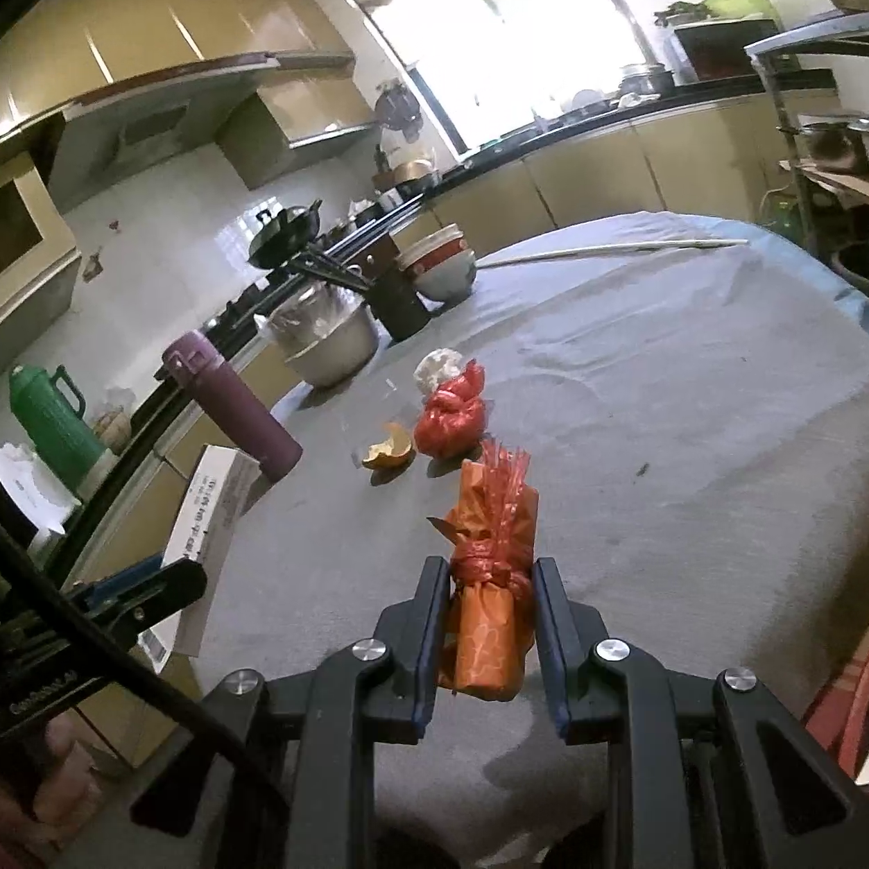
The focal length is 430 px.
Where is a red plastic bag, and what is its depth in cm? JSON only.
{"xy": [449, 428], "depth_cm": 32.7}
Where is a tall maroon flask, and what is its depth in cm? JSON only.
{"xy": [191, 360], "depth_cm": 40.0}
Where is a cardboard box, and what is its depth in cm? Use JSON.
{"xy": [221, 482], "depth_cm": 16.5}
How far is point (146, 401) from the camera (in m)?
0.994
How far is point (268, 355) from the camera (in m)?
0.836
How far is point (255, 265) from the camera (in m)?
1.211
